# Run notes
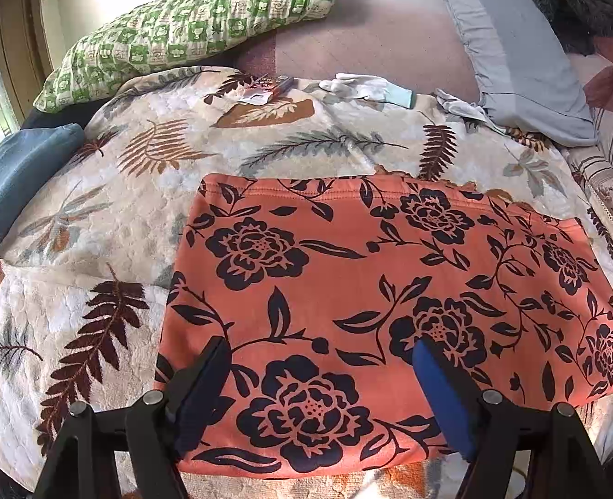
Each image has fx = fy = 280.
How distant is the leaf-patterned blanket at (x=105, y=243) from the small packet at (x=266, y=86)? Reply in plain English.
The leaf-patterned blanket at (x=105, y=243) lies at a distance from the small packet at (x=266, y=86) of about 38.2 centimeters.
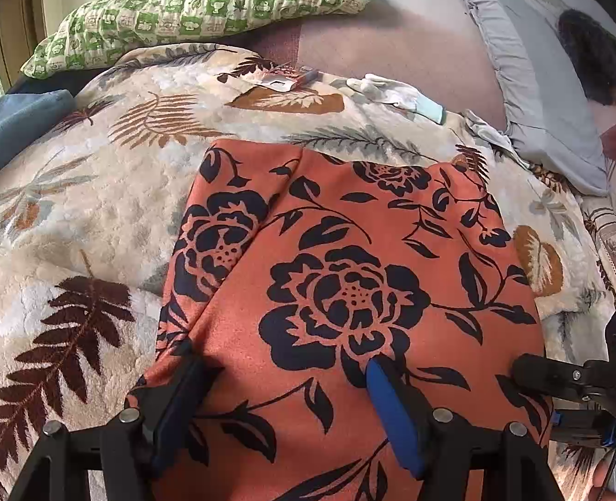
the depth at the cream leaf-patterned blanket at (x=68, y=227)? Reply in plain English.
The z-distance from the camera to the cream leaf-patterned blanket at (x=68, y=227) is 16.6 centimeters.
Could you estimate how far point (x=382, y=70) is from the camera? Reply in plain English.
From the lens, point (x=382, y=70) is about 45.5 centimeters away.
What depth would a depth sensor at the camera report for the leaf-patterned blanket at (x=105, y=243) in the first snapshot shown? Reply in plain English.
As far as I can tell, the leaf-patterned blanket at (x=105, y=243) in the first snapshot shown is 24.4 centimeters from the camera.
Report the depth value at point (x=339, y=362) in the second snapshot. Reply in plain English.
In camera coordinates, point (x=339, y=362) in the second snapshot has a depth of 10.6 centimeters.
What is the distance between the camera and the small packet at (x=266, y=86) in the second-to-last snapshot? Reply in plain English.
In camera coordinates, the small packet at (x=266, y=86) in the second-to-last snapshot has a depth of 45.4 centimeters.
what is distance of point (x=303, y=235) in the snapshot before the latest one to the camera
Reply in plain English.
The distance between the lens and point (x=303, y=235) in the snapshot before the latest one is 23.4 centimeters.
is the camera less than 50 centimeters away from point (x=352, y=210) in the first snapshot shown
yes
